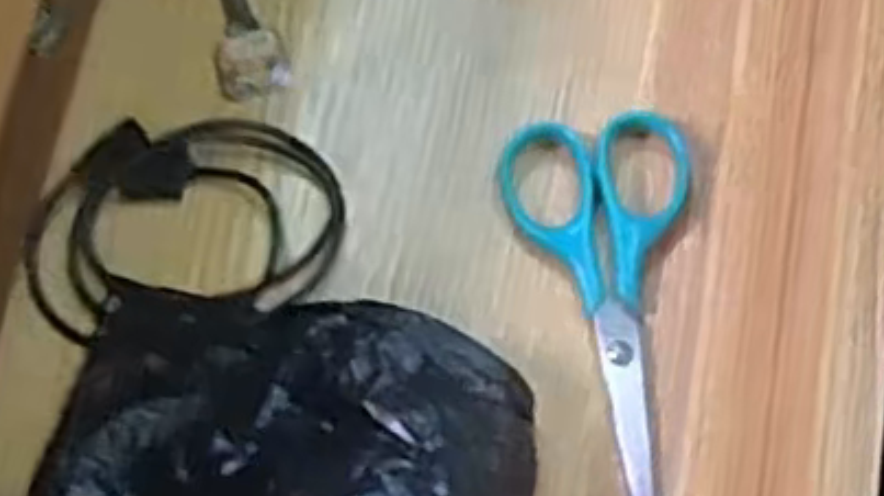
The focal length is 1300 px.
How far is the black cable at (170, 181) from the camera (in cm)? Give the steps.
Edge pixels: (21, 253), (342, 190)
Physical span ≈ 9.1 cm
Apparent span = √((342 - 21)² + (253 - 190)²) = 327 px
Distance from the camera = focal length · physical span / apparent span = 1300 · 9.1 / 327 = 36.2 cm
